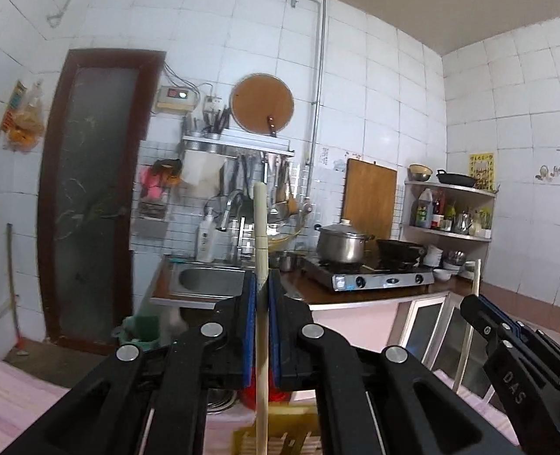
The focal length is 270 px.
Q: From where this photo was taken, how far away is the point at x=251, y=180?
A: 4.6 feet.
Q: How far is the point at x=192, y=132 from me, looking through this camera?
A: 4.1 feet.
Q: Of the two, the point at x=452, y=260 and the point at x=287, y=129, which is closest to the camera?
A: The point at x=287, y=129.
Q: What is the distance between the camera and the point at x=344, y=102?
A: 5.2 feet.
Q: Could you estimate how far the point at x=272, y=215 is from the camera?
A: 4.7 feet.
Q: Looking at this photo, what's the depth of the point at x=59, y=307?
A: 4.0 feet.
